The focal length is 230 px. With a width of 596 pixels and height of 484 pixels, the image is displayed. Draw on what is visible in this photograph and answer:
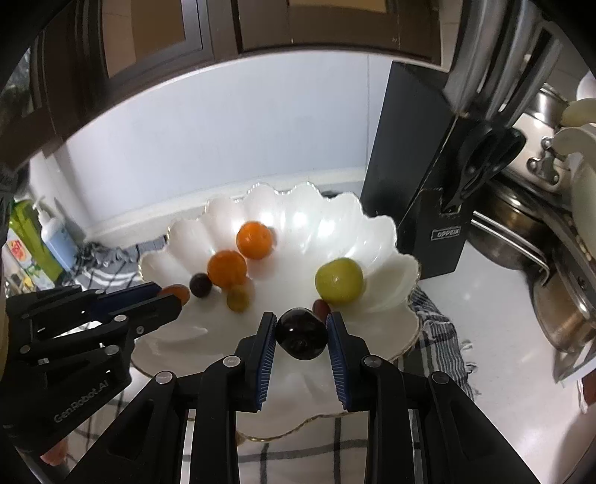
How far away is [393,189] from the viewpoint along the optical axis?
22.2 centimetres

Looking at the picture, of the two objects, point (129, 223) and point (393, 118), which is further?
point (129, 223)

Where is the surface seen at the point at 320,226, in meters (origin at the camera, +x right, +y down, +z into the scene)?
(0.024, -0.037, 0.284)

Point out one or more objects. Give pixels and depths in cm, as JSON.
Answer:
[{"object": "bowl", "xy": [391, 238], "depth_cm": 21.8}, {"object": "green fruit", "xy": [338, 280], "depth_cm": 20.8}, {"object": "dark plum", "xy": [301, 338], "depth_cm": 10.9}, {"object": "knife block", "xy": [414, 178], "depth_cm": 18.0}]

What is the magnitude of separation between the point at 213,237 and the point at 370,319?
216mm

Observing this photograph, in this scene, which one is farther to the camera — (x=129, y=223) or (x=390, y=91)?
(x=129, y=223)

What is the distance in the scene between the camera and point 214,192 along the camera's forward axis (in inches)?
13.28

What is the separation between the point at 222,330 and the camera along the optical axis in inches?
8.75

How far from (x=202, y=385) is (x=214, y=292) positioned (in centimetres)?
20.5

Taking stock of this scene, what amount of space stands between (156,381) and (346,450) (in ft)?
0.541

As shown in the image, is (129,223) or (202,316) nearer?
(202,316)

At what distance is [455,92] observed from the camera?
0.325 feet

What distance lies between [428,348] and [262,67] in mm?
380

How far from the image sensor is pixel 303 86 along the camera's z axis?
24.5cm

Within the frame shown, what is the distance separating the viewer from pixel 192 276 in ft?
0.855

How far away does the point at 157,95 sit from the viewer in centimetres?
21.0

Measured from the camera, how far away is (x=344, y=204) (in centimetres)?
26.7

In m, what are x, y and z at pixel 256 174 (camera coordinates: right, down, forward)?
(-0.069, -0.127, 0.333)
